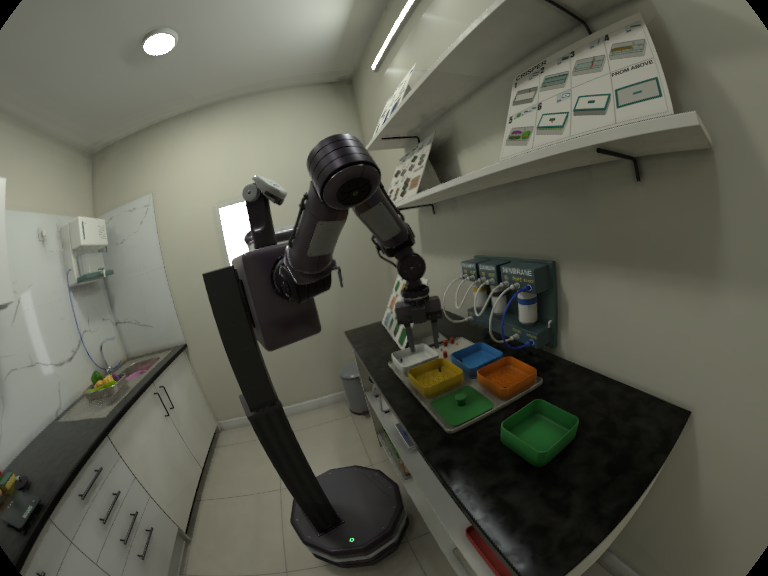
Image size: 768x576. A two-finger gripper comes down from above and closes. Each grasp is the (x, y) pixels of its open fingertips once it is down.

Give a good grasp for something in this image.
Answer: [[547, 446], [575, 447]]

